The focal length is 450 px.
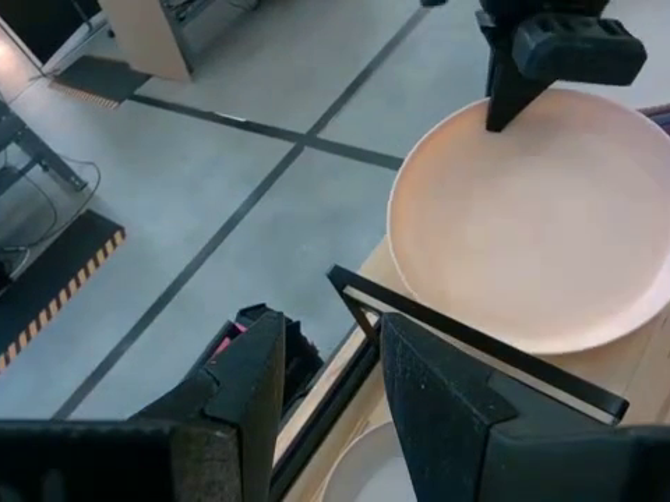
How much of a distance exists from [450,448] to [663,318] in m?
0.458

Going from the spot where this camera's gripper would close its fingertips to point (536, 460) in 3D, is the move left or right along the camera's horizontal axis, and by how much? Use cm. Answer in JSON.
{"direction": "right", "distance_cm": 2.2}

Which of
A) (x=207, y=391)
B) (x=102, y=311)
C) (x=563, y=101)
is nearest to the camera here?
(x=207, y=391)

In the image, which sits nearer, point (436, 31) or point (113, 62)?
point (436, 31)

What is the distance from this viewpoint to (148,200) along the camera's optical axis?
2.438 m

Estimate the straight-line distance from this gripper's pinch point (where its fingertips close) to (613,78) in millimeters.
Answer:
215

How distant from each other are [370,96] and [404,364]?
7.892 ft

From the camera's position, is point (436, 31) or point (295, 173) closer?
point (295, 173)

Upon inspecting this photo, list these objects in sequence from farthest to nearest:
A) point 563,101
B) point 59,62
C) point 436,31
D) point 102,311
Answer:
point 59,62 → point 436,31 → point 102,311 → point 563,101

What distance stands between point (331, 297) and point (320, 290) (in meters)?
0.058

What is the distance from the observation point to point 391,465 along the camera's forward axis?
42.1 cm

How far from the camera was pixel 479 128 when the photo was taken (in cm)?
35.3

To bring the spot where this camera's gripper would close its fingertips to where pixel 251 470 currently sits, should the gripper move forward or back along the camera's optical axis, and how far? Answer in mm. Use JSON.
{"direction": "back", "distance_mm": 46}

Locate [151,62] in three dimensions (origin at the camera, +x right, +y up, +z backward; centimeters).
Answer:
(-140.4, 144.5, -334.4)

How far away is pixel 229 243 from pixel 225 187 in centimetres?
40.7

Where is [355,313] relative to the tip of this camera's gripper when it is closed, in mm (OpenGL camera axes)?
(17, -36, -303)

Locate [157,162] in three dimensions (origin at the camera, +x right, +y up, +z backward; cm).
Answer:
(-108.2, 53.8, -266.4)

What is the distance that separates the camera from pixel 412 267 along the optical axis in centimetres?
34.3

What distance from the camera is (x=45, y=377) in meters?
1.856

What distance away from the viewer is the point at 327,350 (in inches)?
59.32

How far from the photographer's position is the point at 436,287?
0.340 meters

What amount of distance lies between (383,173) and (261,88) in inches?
49.08

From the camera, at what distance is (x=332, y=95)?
8.109ft

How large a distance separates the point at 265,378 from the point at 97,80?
4544mm

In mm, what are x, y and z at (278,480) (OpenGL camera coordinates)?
(-55, -222, -431)

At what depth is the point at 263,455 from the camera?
2.90 inches

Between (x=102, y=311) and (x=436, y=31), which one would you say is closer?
(x=102, y=311)
